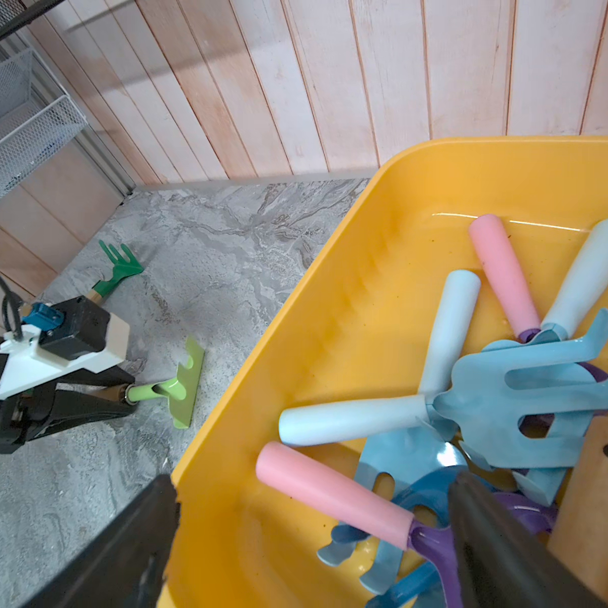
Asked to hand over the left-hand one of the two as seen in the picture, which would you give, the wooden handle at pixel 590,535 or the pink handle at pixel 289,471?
the pink handle
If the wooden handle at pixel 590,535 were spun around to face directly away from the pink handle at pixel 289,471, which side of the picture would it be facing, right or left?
right
